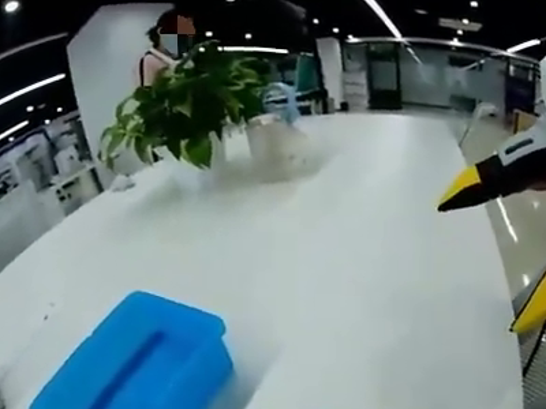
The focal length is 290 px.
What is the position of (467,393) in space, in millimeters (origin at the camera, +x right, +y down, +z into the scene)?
(149, 132, 144)

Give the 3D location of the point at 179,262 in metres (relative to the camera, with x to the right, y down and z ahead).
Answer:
(-0.134, 0.077, 0.390)

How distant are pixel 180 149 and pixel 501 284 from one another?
585mm

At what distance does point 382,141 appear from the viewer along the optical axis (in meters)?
0.85

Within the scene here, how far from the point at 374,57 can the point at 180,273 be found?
19.886 feet

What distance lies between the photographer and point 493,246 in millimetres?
300

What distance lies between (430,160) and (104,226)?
808mm

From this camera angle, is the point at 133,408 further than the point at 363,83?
No

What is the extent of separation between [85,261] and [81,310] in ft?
0.56

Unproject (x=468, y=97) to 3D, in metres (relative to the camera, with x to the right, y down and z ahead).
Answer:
(3.795, -2.491, 4.624)

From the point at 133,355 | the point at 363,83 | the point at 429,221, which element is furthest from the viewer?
the point at 363,83

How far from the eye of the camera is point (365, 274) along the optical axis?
0.30 meters

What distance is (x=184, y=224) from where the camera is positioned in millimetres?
505

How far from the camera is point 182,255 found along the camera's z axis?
406 mm

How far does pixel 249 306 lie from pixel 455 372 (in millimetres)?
209

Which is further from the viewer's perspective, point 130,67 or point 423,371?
point 130,67

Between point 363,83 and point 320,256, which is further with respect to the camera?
point 363,83

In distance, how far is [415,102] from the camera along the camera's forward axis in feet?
16.95

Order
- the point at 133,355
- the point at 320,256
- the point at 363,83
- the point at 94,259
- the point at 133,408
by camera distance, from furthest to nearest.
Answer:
the point at 363,83 → the point at 94,259 → the point at 320,256 → the point at 133,355 → the point at 133,408

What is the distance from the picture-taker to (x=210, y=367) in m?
0.18

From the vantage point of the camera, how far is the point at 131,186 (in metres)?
0.90

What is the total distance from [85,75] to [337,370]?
12.925 feet

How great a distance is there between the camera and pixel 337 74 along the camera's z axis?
210.50 inches
